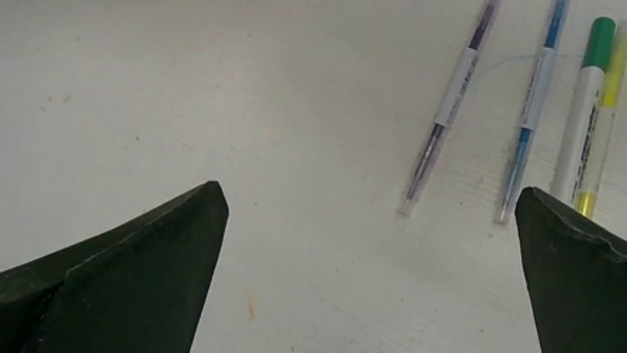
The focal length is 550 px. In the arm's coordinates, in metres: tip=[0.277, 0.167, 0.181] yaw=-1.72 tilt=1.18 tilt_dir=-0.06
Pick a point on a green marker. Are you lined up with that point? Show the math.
Green marker: pixel (584, 108)
Where the gripper would land if lowered straight down: (444, 248)
Offset right in the picture ≈ 0.078 m
Offset up in the picture ≈ 0.072 m
Picture right, in the arm's axes = (cos(yaw), sin(yaw)) = (cos(-1.72), sin(-1.72)) = (-0.149, -0.989)
Picture up, in the arm's axes = (-sin(yaw), cos(yaw)) = (0.989, -0.149)
Move = offset right × picture right + offset up × picture up = 0.078 × (-0.149, -0.989) + 0.072 × (0.989, -0.149) = (0.060, -0.088) m
Goal = tip + move = (0.277, 0.167) + (0.060, -0.088) = (0.337, 0.079) m
Length of the move = √(0.060² + (-0.088)²) = 0.107 m
Lined up (within 0.02 m)? 0.107 ≥ 0.02, so no
